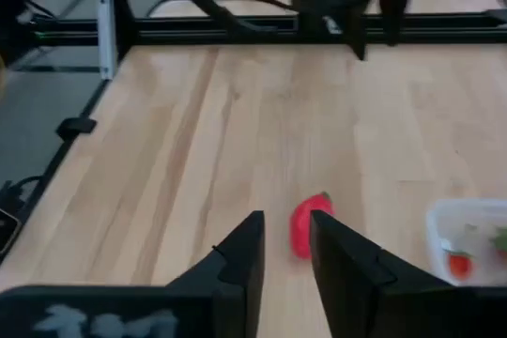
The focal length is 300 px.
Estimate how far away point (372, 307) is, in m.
0.059
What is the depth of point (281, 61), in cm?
54.8
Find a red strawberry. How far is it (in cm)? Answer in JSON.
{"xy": [318, 202], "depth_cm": 32.3}
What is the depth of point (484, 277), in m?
0.306
